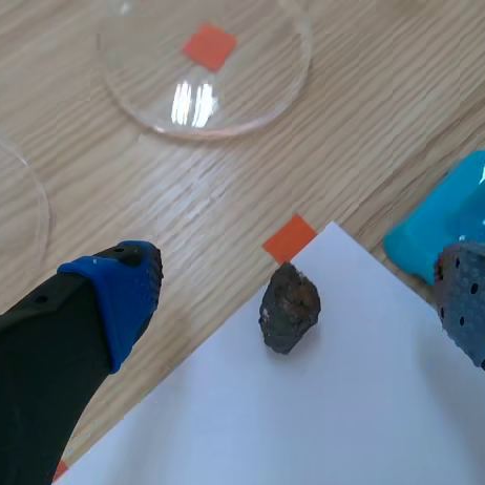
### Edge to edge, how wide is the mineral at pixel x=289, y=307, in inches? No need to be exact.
about 1 inch

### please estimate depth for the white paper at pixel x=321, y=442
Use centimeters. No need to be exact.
about 13 centimeters

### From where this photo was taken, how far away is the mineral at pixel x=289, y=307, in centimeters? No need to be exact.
about 13 centimeters

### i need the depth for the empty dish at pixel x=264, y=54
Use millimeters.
about 180 millimeters

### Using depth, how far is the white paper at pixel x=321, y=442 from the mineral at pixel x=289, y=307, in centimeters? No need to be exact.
about 5 centimeters

